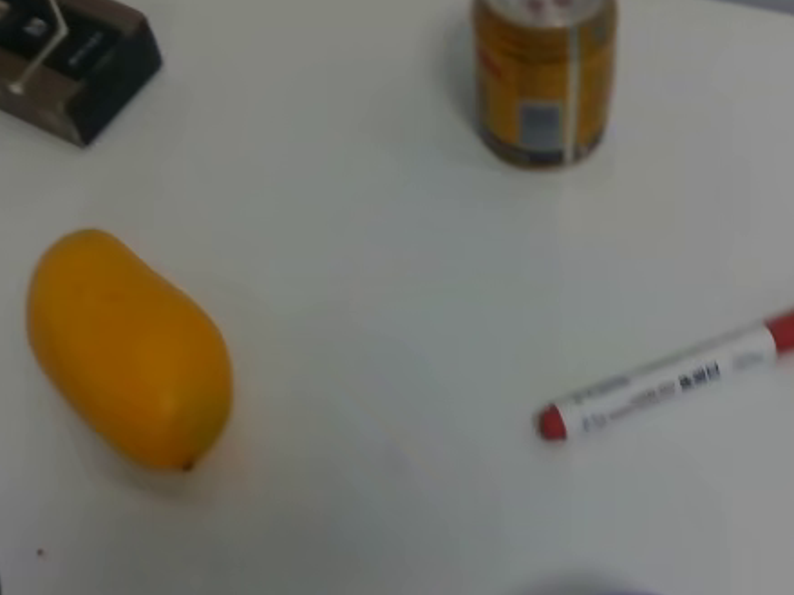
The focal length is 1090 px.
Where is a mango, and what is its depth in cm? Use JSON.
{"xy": [140, 362], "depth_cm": 41.7}
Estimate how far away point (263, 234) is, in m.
0.501
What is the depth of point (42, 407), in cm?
46.5
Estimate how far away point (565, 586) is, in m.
0.415
